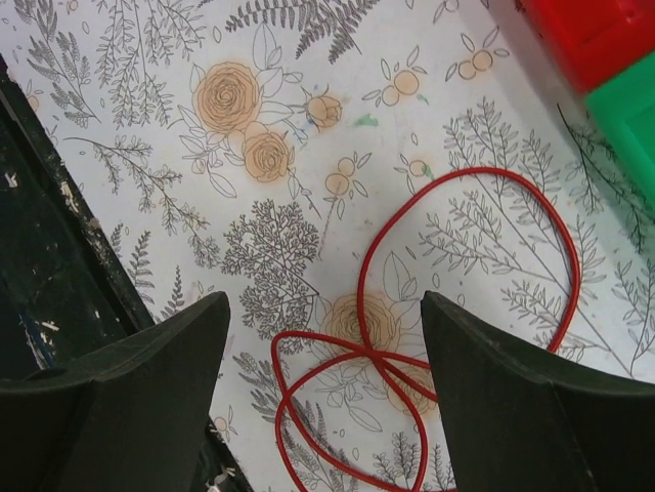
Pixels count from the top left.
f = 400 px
(1) Does the red block appear on the left or right relative to the tool tip?
Options: right | left
Solution: right
(2) Distance from the jaw tips to the red block along the approach axis?
Options: 0.021 m | 0.039 m | 0.011 m | 0.072 m
Solution: 0.072 m
